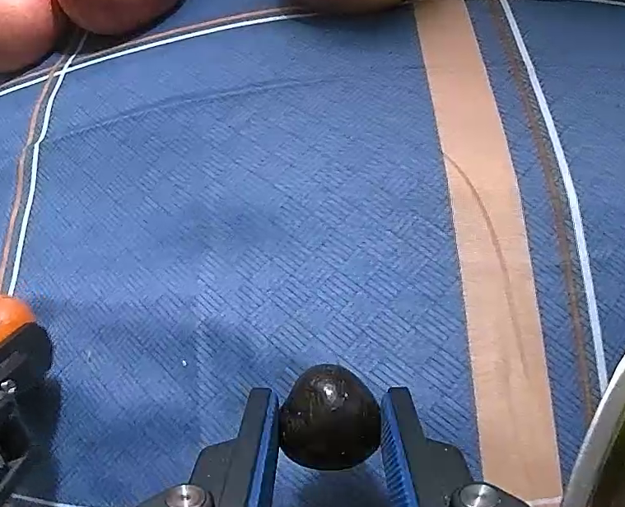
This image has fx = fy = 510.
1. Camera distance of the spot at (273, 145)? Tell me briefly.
Roughly 20.1 centimeters.
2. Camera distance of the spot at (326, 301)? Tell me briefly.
Roughly 17.0 centimeters.
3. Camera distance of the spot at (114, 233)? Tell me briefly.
Roughly 20.2 centimeters.
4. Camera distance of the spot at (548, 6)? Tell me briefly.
Roughly 21.1 centimeters.
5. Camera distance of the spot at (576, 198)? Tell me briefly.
Roughly 16.7 centimeters.
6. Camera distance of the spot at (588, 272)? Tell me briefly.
Roughly 15.6 centimeters.
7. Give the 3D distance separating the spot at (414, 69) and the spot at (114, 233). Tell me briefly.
Looks like 14.5 centimeters.
